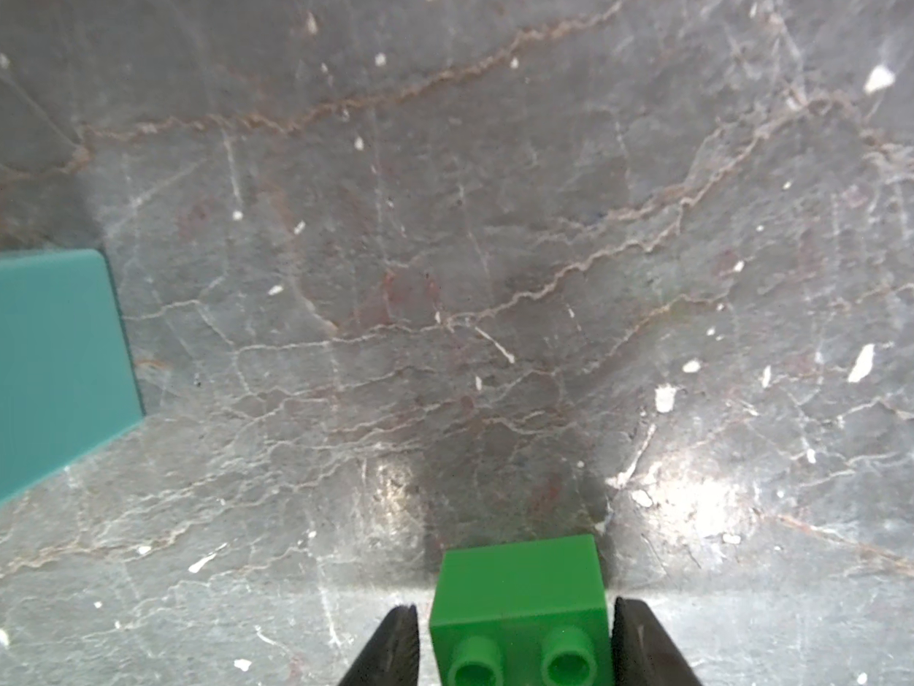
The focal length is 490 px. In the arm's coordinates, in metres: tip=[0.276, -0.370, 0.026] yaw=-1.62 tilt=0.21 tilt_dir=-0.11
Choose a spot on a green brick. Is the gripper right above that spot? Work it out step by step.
Green brick: pixel (520, 621)
Where the gripper would land: (516, 637)
Offset right in the image ~ 0.000 m
Offset up in the image ~ 0.012 m
Image right, in the arm's axes = (cos(yaw), sin(yaw)) = (cos(-1.62), sin(-1.62)) = (-0.049, -0.999)
Image up, in the arm's axes = (-sin(yaw), cos(yaw)) = (0.999, -0.049)
Move = offset right * image right + offset up * image up = 0.000 * (-0.049, -0.999) + 0.012 * (0.999, -0.049) = (0.012, -0.001) m
Goal = tip + move = (0.276, -0.370) + (0.012, -0.001) = (0.288, -0.371) m
Length of the move = sqrt(0.012**2 + (-0.001)**2) = 0.012 m
Lined up (within 0.02 m)? 0.012 < 0.02, so yes
